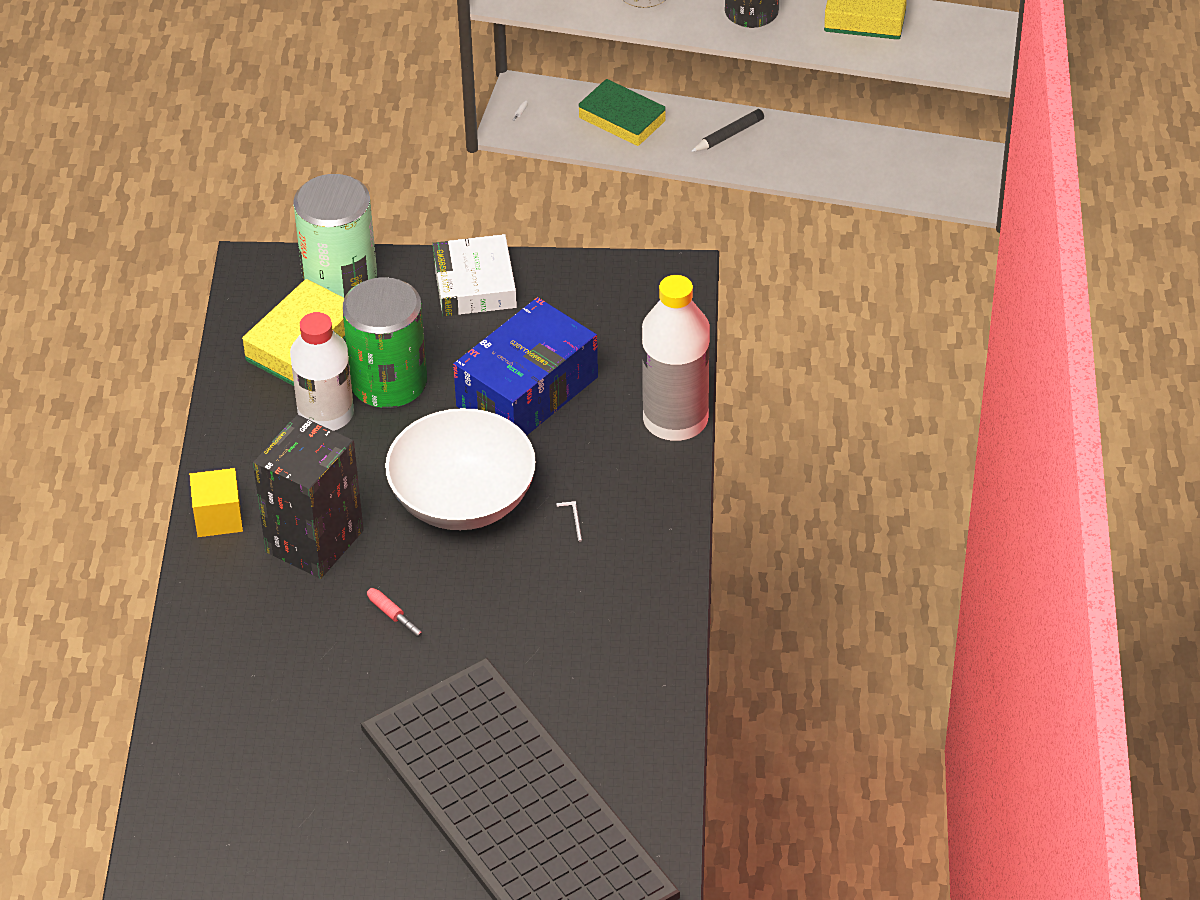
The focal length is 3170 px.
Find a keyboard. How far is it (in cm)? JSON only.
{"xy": [511, 795], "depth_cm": 270.5}
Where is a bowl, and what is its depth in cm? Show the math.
Location: (460, 468)
Opposite edges: (386, 469), (533, 469)
Span in pixels = 533 − 386 = 147 px
Actual span ≈ 13.6 cm
Distance = focal length × actual span ÷ span in pixels = 3170 × 13.6 ÷ 147 = 293.3 cm
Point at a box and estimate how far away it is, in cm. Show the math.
Location: (528, 366)
Opposite edges: (477, 409), (582, 325)
Span in pixels = √((582 − 477)² + (409 − 325)²) = 134 px
Actual span ≈ 12.8 cm
Distance = focal length × actual span ÷ span in pixels = 3170 × 12.8 ÷ 134 = 302.8 cm
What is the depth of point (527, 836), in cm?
267.2
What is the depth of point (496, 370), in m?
2.979
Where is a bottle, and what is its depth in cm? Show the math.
Location: (675, 363)
Opposite edges: (642, 358), (708, 358)
Span in pixels = 708 − 642 = 66 px
Actual span ≈ 6.1 cm
Distance = focal length × actual span ÷ span in pixels = 3170 × 6.1 ÷ 66 = 293.0 cm
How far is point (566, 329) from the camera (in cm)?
301.3
